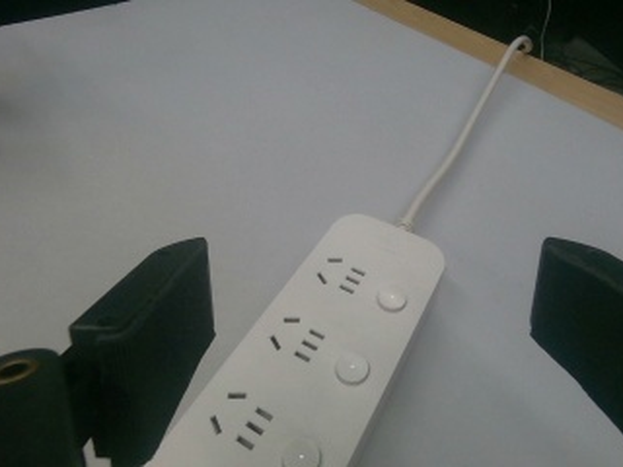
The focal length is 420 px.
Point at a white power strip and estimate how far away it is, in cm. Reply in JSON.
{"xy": [287, 405], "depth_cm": 17.5}
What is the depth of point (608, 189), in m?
0.316
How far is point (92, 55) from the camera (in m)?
0.433
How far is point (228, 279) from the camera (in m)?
0.254
